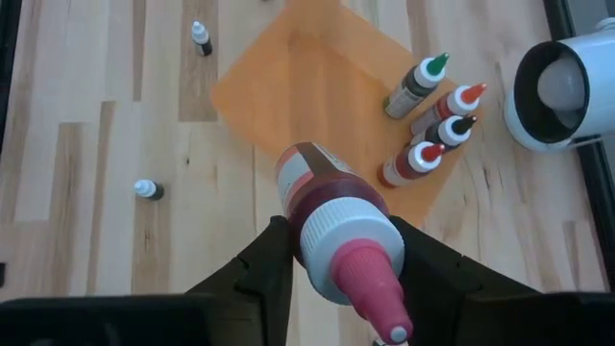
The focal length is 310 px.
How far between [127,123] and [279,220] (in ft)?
1.098

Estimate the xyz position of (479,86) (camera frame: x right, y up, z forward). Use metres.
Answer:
(0.164, 0.084, 0.297)

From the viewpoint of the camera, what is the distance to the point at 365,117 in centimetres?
40.0

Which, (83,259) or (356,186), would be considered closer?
(356,186)

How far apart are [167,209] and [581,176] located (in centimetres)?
54.1

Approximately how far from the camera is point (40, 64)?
1.184 feet

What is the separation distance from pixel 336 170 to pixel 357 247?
35 millimetres

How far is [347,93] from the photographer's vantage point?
0.404 meters

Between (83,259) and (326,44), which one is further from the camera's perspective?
(326,44)

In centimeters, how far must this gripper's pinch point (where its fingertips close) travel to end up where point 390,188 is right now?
28.8

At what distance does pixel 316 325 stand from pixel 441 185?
217 mm

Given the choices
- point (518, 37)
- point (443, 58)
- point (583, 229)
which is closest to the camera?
point (443, 58)

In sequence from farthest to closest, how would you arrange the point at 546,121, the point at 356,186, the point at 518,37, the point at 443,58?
the point at 518,37 > the point at 546,121 > the point at 443,58 > the point at 356,186

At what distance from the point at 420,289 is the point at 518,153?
43.3 centimetres

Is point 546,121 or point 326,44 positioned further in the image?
point 326,44

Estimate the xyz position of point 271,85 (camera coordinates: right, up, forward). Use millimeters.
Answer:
(-46, 113, 393)

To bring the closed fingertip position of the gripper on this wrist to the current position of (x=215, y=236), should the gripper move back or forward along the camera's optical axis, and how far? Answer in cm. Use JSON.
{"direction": "forward", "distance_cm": 23.9}

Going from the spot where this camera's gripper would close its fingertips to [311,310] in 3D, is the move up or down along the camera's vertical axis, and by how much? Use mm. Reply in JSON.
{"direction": "down", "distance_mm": 133}

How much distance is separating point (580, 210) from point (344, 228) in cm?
48.7

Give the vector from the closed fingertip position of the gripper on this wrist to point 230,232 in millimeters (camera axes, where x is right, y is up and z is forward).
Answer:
(-99, -46, 242)

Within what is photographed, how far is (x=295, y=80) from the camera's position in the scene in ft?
1.307

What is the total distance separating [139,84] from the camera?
1.218 feet

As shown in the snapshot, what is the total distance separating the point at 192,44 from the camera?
15.37 inches

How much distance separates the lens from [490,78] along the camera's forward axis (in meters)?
0.438

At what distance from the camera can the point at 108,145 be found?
1.155 ft

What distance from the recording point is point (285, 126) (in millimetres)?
384

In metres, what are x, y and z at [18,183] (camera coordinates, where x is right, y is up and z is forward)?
(-0.312, -0.009, 0.332)
